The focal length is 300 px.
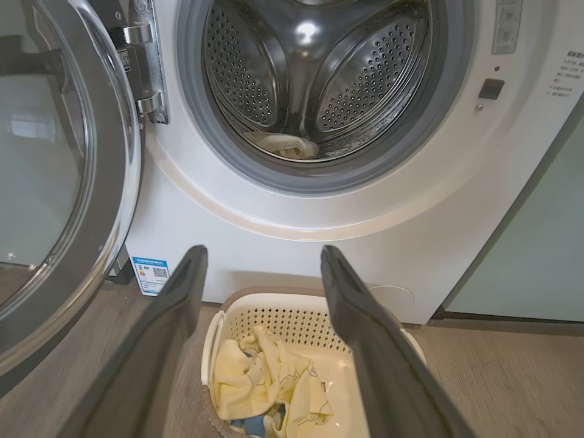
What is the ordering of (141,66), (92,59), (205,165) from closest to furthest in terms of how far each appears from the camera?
(92,59) → (141,66) → (205,165)

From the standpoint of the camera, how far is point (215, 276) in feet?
1.858

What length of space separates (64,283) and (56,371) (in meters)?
0.411

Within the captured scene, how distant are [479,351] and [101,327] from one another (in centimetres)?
78.8

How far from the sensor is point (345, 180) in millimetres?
444

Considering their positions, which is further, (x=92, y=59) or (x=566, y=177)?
(x=566, y=177)

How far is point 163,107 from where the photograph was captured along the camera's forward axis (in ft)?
1.230

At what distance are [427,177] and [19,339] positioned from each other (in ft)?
1.573

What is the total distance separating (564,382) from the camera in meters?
0.619

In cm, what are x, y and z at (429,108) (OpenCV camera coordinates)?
(16.8, -13.5, 37.4)

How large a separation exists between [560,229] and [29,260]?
2.274 ft

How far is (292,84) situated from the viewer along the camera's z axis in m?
0.403

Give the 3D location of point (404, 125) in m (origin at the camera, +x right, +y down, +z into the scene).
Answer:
(0.148, -0.123, 0.402)

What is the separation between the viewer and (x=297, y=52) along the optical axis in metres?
0.377

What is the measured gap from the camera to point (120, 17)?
26.7 centimetres

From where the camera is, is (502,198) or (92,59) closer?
(92,59)

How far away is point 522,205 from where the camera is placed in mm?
441

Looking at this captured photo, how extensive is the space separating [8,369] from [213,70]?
1.175 ft

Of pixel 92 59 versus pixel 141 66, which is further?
pixel 141 66

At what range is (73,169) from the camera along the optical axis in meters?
0.270

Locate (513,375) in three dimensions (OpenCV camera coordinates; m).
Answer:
(0.441, 0.312, 0.617)

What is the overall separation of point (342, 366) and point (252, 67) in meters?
0.538

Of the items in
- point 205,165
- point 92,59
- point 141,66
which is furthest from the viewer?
point 205,165
